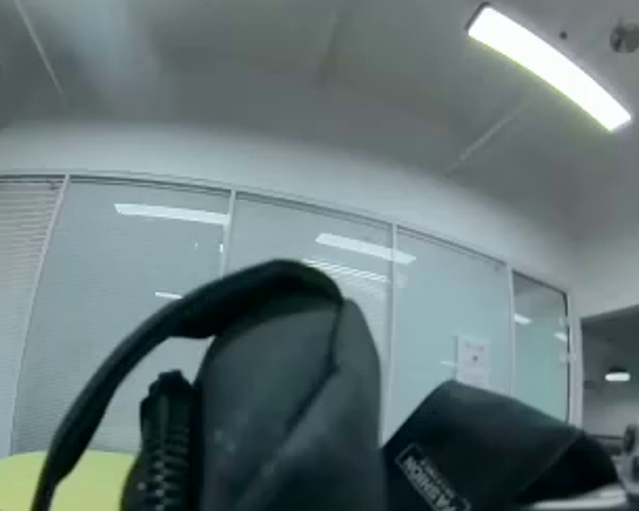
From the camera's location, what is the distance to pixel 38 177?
1.661m

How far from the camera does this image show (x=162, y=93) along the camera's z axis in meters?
2.256

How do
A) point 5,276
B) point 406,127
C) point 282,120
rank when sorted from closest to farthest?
point 5,276, point 282,120, point 406,127

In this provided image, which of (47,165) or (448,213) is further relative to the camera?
(448,213)

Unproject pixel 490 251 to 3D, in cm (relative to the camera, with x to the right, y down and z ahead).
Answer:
(143.5, -8.9, 274.7)

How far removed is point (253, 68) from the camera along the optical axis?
2664mm

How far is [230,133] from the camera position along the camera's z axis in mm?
2277

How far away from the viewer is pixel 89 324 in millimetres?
1419

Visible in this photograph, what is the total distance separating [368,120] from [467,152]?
2.968ft

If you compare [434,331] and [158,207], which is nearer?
[158,207]

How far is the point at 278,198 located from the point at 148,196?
844mm

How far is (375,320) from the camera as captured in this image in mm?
2090

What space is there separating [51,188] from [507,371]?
3565 mm

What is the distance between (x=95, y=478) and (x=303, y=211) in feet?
6.415

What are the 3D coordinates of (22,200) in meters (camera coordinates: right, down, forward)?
(-1.866, -0.515, 1.561)

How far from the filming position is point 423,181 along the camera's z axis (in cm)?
275.4

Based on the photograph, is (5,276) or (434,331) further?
(434,331)

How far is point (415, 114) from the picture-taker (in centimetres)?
311.2

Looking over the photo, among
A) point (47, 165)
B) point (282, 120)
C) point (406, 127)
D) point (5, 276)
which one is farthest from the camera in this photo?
point (406, 127)

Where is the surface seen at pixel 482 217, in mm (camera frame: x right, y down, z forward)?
(1414, -371, 2887)

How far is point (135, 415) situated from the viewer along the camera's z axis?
131.3 centimetres

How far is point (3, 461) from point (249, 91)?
287.2cm

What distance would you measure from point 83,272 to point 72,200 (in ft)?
1.739
